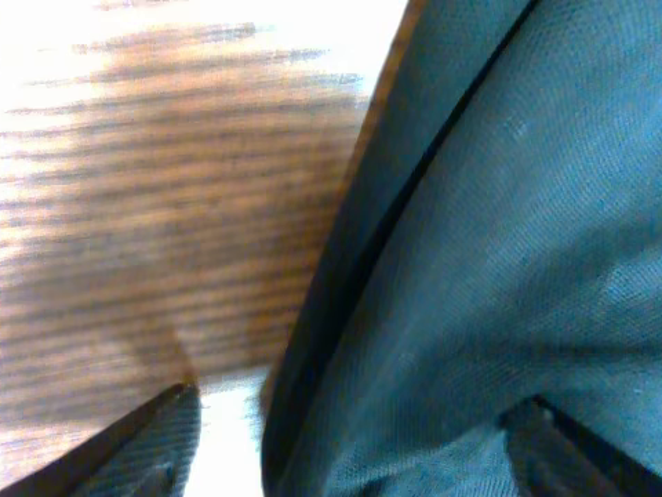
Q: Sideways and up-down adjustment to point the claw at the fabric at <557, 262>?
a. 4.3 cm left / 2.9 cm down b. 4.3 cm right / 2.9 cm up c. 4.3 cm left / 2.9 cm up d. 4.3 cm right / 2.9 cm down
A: b
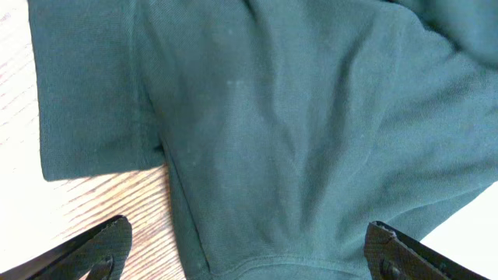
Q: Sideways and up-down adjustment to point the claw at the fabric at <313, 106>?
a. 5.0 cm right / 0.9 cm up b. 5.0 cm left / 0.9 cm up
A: a
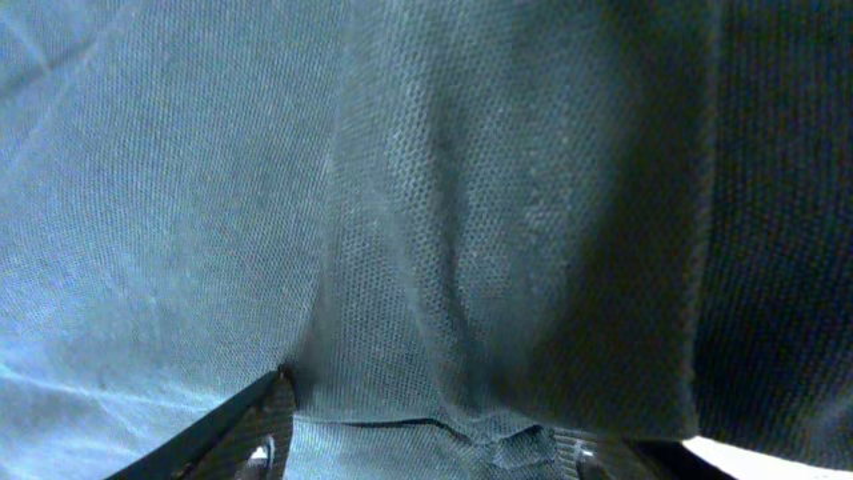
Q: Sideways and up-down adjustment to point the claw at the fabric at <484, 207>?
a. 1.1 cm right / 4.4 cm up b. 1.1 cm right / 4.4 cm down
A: a
